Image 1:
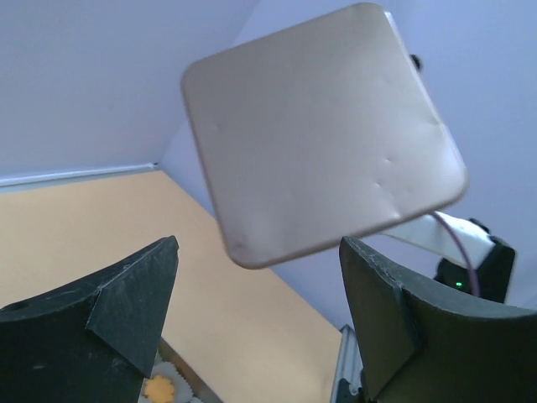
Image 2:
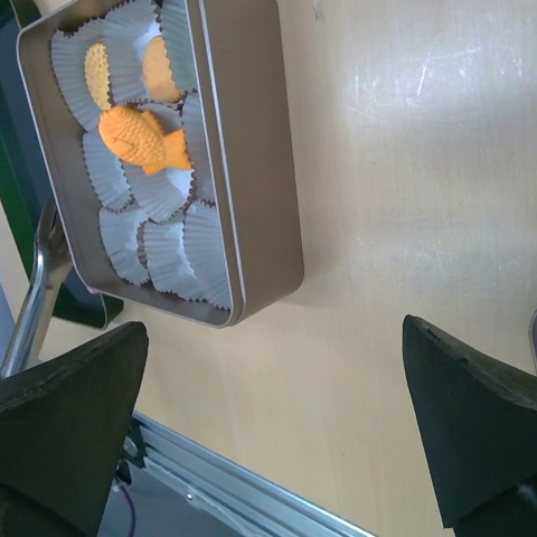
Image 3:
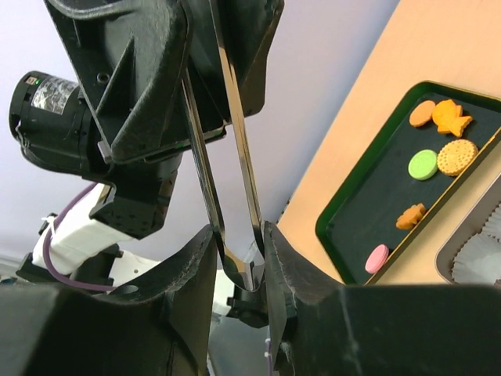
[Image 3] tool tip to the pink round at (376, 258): 34.7cm
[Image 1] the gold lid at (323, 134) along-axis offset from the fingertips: 11.7cm
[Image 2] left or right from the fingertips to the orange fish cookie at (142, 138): left
